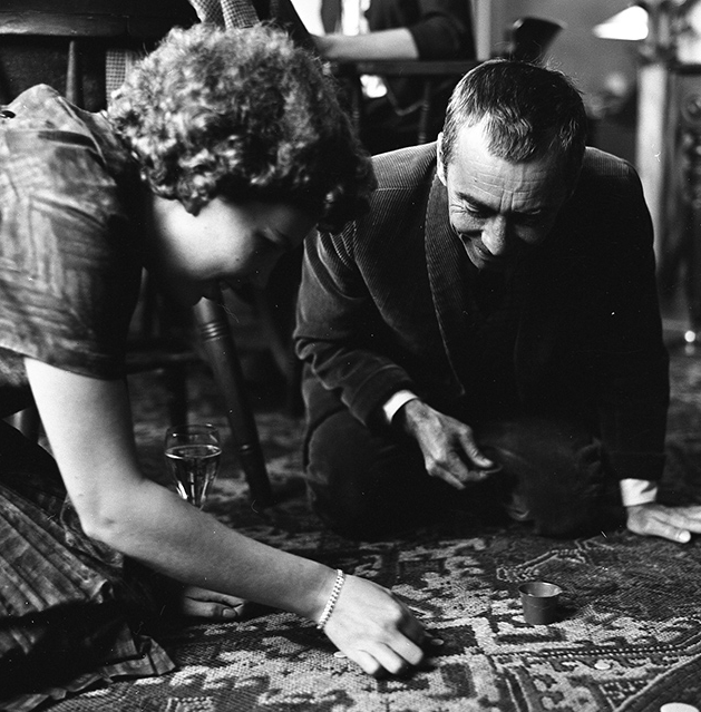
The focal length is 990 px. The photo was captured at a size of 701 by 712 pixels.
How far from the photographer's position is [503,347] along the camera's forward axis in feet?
4.90

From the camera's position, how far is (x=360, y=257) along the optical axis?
1.45 m

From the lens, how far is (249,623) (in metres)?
1.21

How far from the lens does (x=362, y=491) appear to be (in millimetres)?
1499

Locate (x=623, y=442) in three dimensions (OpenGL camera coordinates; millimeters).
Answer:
(420, -134, -1534)

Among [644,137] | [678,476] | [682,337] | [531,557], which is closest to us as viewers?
[531,557]

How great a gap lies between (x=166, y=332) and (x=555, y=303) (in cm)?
109

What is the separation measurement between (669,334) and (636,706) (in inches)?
94.3

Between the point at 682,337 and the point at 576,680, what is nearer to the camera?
the point at 576,680

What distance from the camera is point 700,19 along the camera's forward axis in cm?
438

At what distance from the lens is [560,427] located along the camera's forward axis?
5.20 ft

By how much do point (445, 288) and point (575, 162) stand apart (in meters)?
0.26

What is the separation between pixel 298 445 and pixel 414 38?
2.91 ft

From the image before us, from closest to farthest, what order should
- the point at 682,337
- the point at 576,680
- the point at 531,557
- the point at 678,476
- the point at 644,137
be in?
the point at 576,680
the point at 531,557
the point at 678,476
the point at 682,337
the point at 644,137

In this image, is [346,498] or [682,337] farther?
[682,337]

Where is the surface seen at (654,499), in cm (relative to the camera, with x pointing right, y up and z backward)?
(48, -22, -156)

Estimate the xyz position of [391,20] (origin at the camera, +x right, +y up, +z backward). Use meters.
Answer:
(0.10, 0.78, -2.33)

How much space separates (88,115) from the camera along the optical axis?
99 centimetres

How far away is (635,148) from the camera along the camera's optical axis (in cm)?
456

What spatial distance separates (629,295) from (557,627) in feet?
1.71

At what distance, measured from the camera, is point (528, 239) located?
1.31 metres

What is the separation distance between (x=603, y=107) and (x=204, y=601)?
12.4 feet

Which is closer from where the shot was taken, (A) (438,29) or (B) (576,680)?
(B) (576,680)
